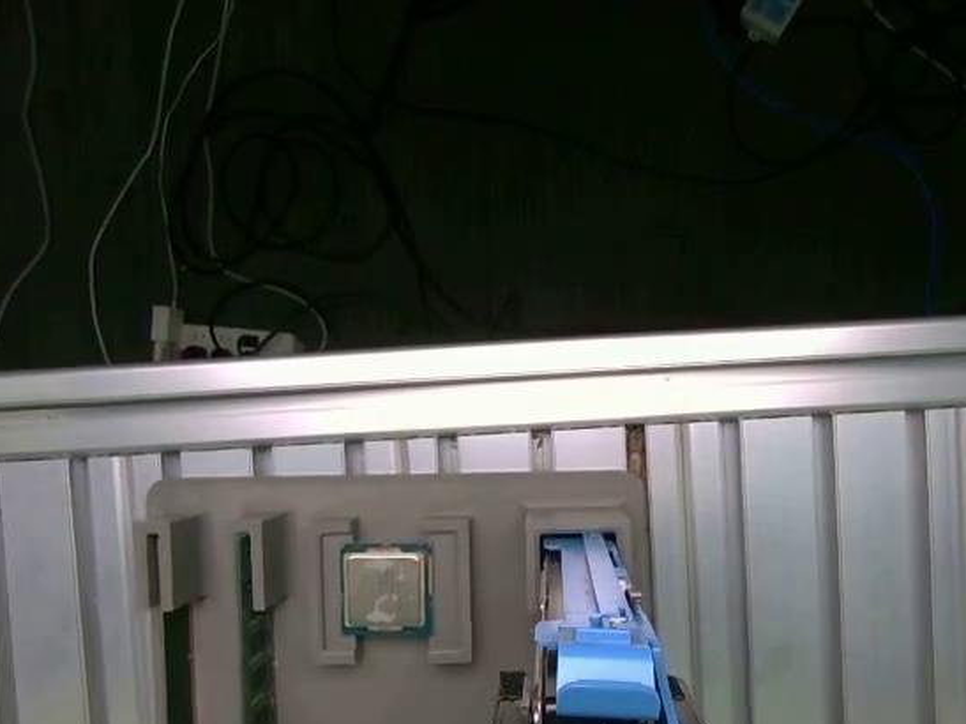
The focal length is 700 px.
<question>Estimate the processor chip @ <385, 592>'s real width, not how big it looks in the image.</question>
<answer>approx. 3.5 cm</answer>
